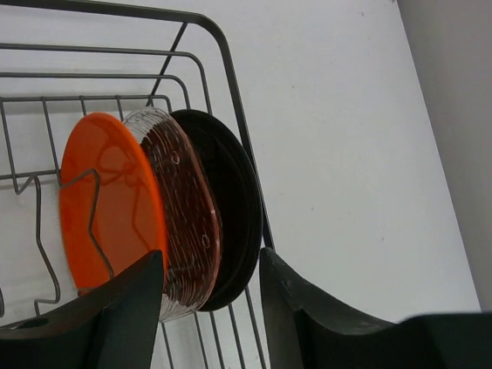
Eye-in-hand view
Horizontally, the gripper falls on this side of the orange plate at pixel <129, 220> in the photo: right
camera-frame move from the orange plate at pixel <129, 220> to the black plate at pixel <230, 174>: 2.3 inches to the right, 1.2 inches up and 1.1 inches forward
